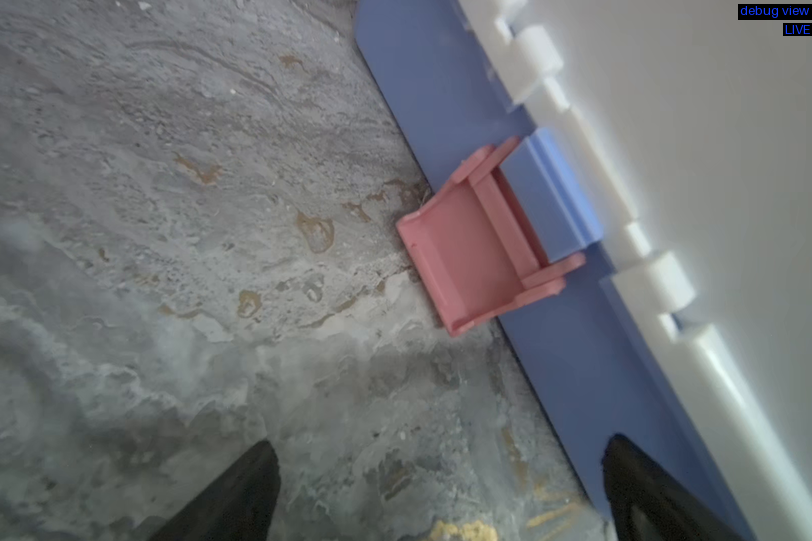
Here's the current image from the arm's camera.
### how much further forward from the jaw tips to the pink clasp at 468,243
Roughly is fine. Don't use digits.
Two inches

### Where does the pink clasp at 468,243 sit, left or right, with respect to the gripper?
Right

